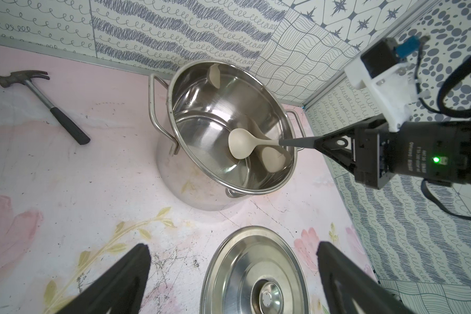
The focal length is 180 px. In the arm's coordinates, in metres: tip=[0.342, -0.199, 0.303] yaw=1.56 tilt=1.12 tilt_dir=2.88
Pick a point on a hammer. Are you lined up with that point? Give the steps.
Hammer: at (63, 122)
Spot straight below the gripper: (159, 269)
Error right in the picture ≈ -0.216 m
Error up in the picture ≈ 0.209 m
Picture right, in the arm's axes = (cos(yaw), sin(yaw)) = (cos(1.56), sin(1.56)) = (0.011, 1.000)
Picture up, in the arm's axes = (-sin(yaw), cos(yaw)) = (-1.000, 0.011)
Move = error right × picture right + error up × picture up = -0.216 × (0.011, 1.000) + 0.209 × (-1.000, 0.011) = (-0.211, -0.214) m
Goal = tip + move = (0.342, -0.199) + (-0.211, -0.214) = (0.131, -0.413) m
Length of the move = √((-0.211)² + (-0.214)²) = 0.301 m
Lined up (within 0.02 m)? 0.301 ≥ 0.02, so no
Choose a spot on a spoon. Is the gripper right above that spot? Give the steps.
Spoon: at (239, 144)
Spot straight below the gripper: (159, 269)
Error right in the picture ≈ 0.139 m
Error up in the picture ≈ 0.269 m
Picture right, in the arm's axes = (cos(yaw), sin(yaw)) = (cos(1.56), sin(1.56)) = (0.011, 1.000)
Picture up, in the arm's axes = (-sin(yaw), cos(yaw)) = (-1.000, 0.011)
Move = error right × picture right + error up × picture up = 0.139 × (0.011, 1.000) + 0.269 × (-1.000, 0.011) = (-0.267, 0.142) m
Goal = tip + move = (0.342, -0.199) + (-0.267, 0.142) = (0.075, -0.057) m
Length of the move = √((-0.267)² + 0.142²) = 0.302 m
Lined up (within 0.02 m)? 0.302 ≥ 0.02, so no
